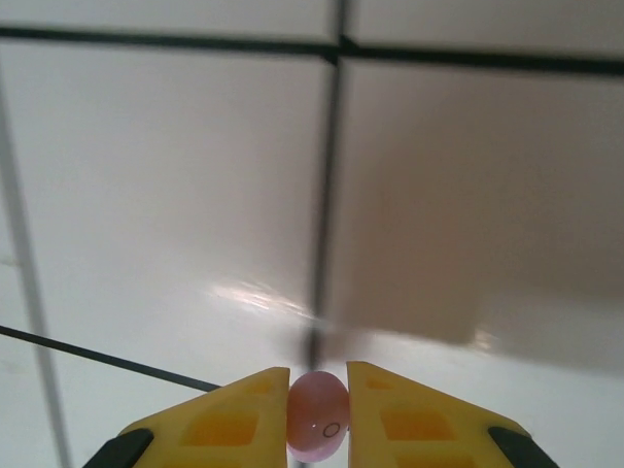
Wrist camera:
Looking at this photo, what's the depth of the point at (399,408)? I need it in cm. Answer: 7.0
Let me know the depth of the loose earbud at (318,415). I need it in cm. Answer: 9.0
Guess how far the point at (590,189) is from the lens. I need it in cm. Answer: 8.2
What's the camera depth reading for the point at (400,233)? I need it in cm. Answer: 9.6
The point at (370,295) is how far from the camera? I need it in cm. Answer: 10.3
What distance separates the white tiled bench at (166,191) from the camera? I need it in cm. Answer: 10.9
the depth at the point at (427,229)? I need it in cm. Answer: 9.4
